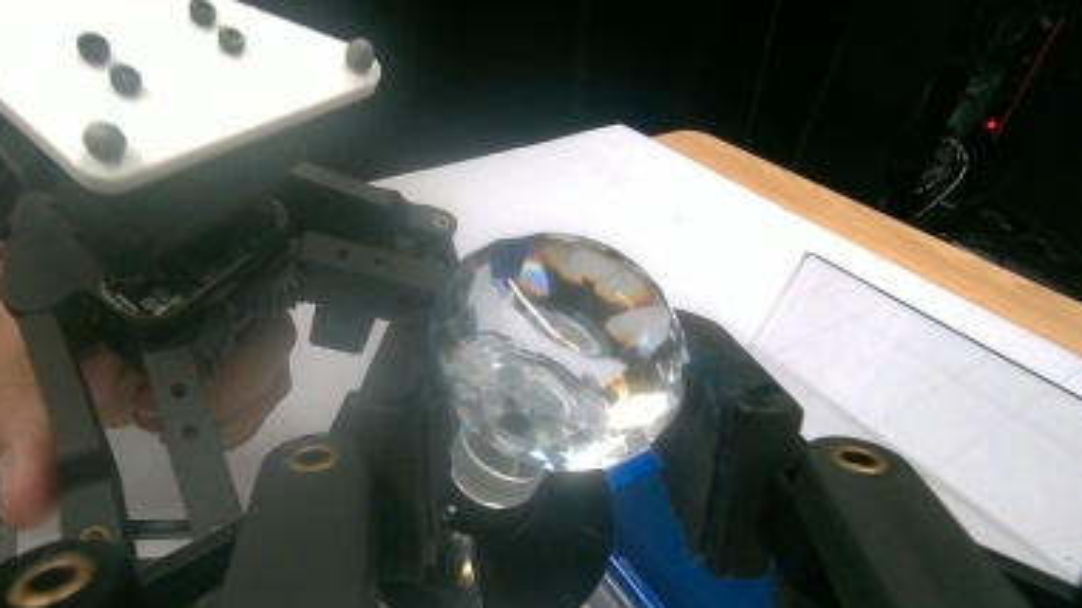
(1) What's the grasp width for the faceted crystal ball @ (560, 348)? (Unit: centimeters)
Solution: My estimate is 3.3 centimeters.
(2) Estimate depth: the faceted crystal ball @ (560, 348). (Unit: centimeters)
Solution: I'd say 7.9 centimeters.
